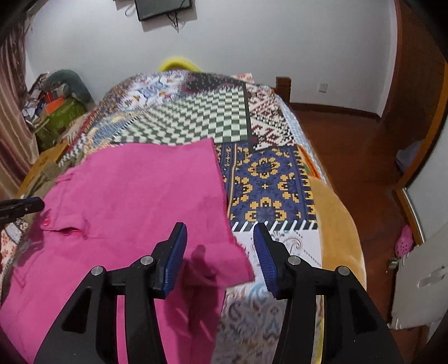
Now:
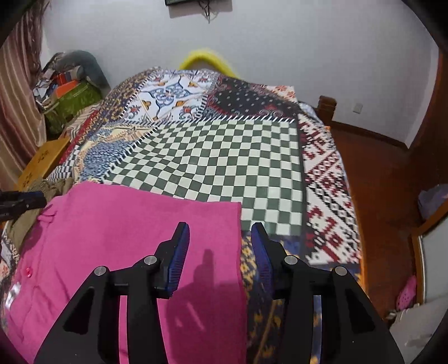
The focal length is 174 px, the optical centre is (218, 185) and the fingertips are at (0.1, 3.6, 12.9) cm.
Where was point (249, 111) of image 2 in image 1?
[210, 88]
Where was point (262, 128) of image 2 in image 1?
[219, 95]
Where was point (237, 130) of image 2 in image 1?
[202, 99]
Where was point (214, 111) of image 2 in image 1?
[187, 93]
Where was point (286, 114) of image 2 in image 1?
[236, 85]
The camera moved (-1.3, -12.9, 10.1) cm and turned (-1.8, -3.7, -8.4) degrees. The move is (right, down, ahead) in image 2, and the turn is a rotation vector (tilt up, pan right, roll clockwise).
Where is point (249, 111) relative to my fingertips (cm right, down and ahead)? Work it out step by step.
Same point in image 1: (210, 88)
Lens distortion: too large to triangulate
Depth by eye ~ 29.4 cm
Right of the camera ~ 5.5 cm
Down from the camera ~ -13.6 cm
Offset = (right, down, depth) - fingertips = (5.5, -13.6, 29.4) - (0.1, 3.6, 12.9) = (5.4, -17.2, 16.5) cm
Is that point where the fingertips would close? no
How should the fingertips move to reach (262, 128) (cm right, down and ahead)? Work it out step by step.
Same point in image 1: (219, 95)
Lens distortion: too large to triangulate
Depth by eye ~ 26.4 cm
Right of the camera ~ 7.1 cm
Down from the camera ~ -9.3 cm
Offset = (right, down, depth) - fingertips = (7.1, -9.3, 26.4) - (0.1, 3.6, 12.9) = (7.0, -12.9, 13.5) cm
Is that point where the fingertips would close? no
